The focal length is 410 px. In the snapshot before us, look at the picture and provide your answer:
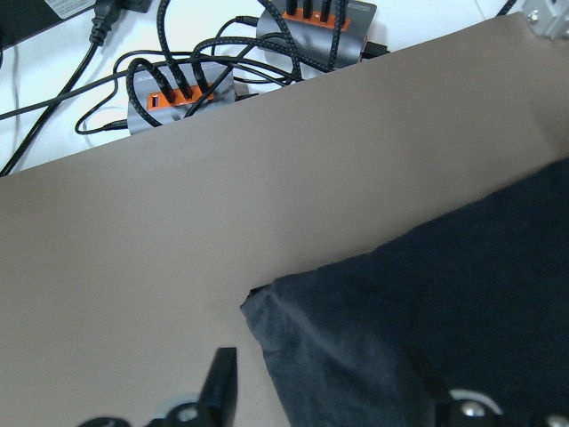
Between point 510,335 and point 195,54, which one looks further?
point 195,54

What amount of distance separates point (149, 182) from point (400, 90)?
174mm

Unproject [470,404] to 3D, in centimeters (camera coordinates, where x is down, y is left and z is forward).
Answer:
(4.8, -4.7, 10.5)

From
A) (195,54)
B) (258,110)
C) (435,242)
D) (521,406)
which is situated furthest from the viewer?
(195,54)

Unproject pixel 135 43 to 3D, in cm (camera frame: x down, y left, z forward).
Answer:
(-16.1, 13.9, 38.5)

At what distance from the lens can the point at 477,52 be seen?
10.60 inches

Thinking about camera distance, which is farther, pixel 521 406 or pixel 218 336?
pixel 218 336

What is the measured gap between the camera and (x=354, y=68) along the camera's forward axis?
0.900 ft

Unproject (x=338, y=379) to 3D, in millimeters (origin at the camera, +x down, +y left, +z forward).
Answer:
(90, -29, 227)

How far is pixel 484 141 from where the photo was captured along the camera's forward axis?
0.830 ft

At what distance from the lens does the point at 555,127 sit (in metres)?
0.25

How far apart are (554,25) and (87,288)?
0.34 meters

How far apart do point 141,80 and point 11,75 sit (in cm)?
15.2

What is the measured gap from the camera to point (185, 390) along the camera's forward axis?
0.796 ft

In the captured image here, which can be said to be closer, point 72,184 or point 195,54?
point 72,184

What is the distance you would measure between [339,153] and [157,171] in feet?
0.39

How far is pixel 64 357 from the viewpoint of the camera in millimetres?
256

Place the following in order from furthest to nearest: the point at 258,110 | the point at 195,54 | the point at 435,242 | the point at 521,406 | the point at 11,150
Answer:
the point at 11,150 > the point at 195,54 > the point at 258,110 > the point at 435,242 > the point at 521,406

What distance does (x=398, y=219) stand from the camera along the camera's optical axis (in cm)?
24.9

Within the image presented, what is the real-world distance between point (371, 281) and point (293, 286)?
0.04 meters

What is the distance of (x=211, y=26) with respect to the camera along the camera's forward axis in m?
0.38

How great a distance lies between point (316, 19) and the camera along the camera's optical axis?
32.1 cm

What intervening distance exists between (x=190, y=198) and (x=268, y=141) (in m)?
0.06
